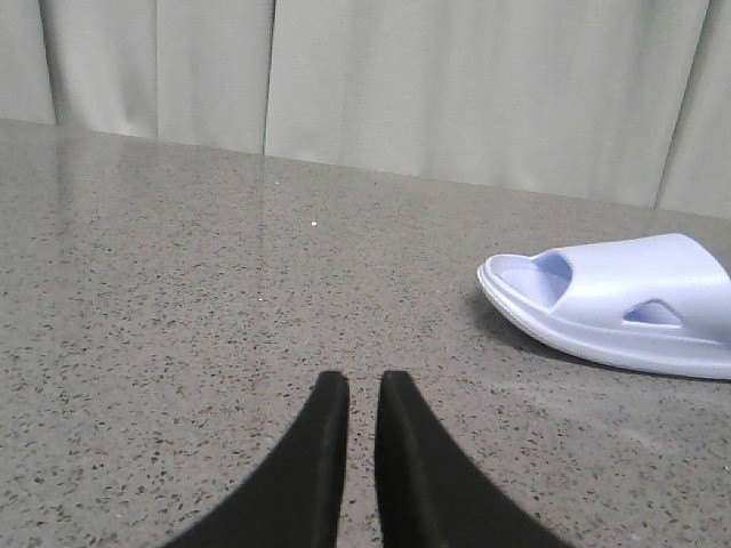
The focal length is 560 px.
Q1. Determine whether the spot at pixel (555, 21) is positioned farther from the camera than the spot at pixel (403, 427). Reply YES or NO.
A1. YES

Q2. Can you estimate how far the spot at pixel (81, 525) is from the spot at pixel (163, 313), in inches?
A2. Approx. 5.4 inches

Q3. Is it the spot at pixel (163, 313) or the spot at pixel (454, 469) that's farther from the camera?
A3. The spot at pixel (163, 313)

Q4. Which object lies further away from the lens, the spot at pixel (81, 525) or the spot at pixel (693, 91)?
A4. The spot at pixel (693, 91)

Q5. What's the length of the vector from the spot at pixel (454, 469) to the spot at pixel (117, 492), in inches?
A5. Approx. 6.5 inches

